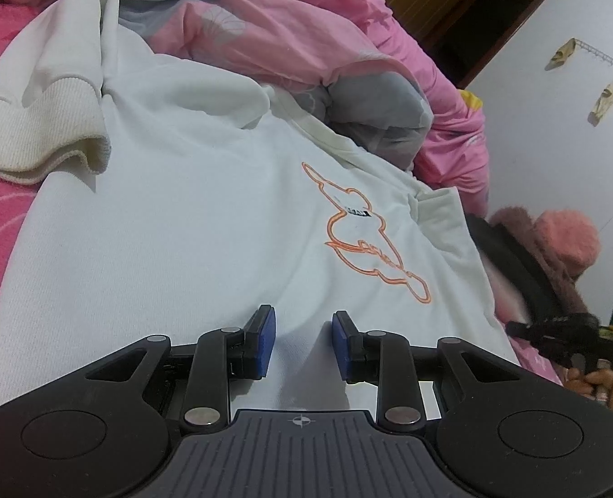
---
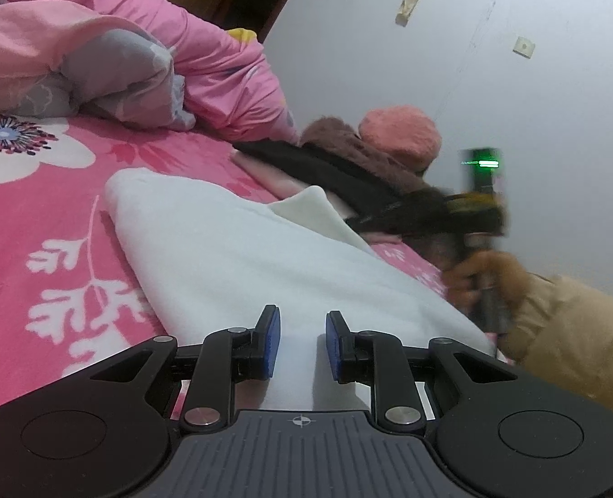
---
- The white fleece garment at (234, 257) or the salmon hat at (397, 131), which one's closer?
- the white fleece garment
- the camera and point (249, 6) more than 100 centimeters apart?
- yes
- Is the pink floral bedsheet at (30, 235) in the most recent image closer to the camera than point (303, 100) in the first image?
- yes
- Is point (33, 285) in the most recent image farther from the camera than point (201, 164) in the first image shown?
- no
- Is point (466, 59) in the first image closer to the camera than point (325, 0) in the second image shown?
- no
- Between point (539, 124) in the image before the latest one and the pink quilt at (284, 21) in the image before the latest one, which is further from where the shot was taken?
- point (539, 124) in the image before the latest one
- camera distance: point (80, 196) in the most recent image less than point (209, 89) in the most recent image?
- yes
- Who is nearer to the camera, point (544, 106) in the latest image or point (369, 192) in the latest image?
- point (369, 192) in the latest image
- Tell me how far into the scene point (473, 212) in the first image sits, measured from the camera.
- 78.2 centimeters
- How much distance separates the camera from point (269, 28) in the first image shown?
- 31.8 centimeters
